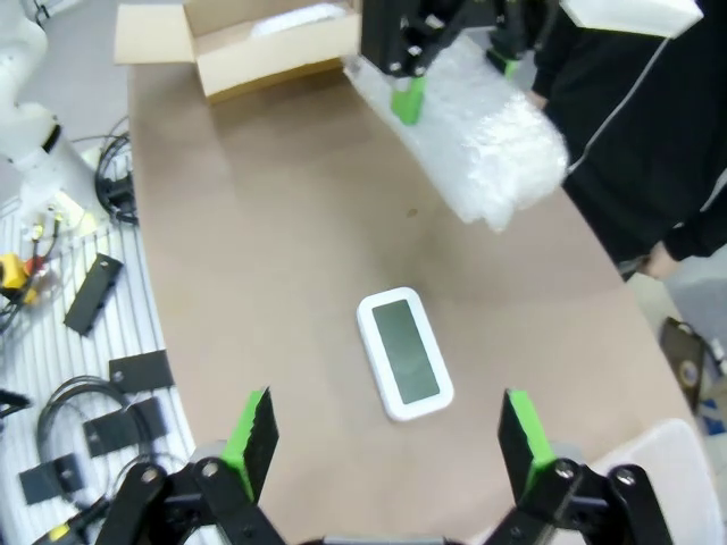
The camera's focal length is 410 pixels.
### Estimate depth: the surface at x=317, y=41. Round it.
53 cm.

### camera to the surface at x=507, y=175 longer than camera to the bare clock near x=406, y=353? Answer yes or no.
No.

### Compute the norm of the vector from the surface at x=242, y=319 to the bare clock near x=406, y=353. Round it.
20 cm.

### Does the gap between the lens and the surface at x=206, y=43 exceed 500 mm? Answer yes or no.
Yes.

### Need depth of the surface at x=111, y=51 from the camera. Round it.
216 cm.

